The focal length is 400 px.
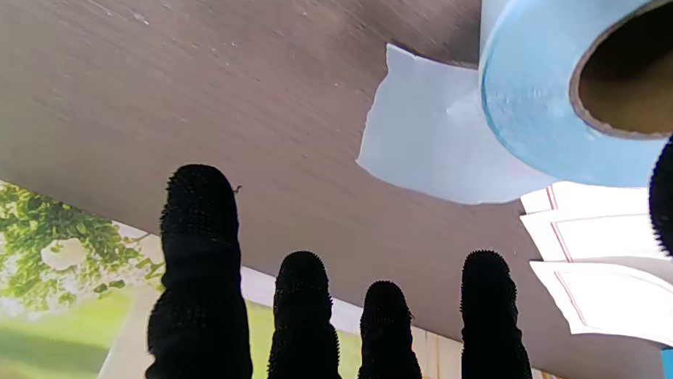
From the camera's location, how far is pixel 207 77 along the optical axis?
8.17 inches

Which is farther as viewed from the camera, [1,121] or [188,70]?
[1,121]

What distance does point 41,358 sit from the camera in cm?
33.9

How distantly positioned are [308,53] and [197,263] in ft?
0.402

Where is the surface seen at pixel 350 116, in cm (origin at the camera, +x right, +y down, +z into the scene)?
(0.8, -3.7, 21.0)

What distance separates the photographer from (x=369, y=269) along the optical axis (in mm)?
377

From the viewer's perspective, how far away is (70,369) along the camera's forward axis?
34.3 cm

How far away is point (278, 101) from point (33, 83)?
14.4cm

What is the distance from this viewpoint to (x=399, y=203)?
27.0 centimetres

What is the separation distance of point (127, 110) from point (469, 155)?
0.642ft

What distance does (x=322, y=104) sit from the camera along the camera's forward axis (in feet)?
0.675

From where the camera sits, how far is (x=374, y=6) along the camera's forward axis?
0.511 feet

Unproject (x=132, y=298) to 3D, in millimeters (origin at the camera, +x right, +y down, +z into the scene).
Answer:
(-193, 105, 390)

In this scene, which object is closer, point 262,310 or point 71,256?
point 71,256

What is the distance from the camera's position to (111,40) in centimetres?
20.1

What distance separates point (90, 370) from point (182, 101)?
26.8 cm

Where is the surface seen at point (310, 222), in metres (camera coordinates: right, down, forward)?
(-0.019, 0.026, 0.317)

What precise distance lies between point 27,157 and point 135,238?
0.122 m

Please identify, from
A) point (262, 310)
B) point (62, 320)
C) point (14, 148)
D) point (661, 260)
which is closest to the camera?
point (661, 260)

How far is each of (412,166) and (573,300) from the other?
9.08 inches

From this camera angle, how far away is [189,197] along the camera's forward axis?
0.288 ft

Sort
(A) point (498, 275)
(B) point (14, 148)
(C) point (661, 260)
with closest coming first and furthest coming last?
(A) point (498, 275)
(C) point (661, 260)
(B) point (14, 148)

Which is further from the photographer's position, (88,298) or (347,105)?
(88,298)
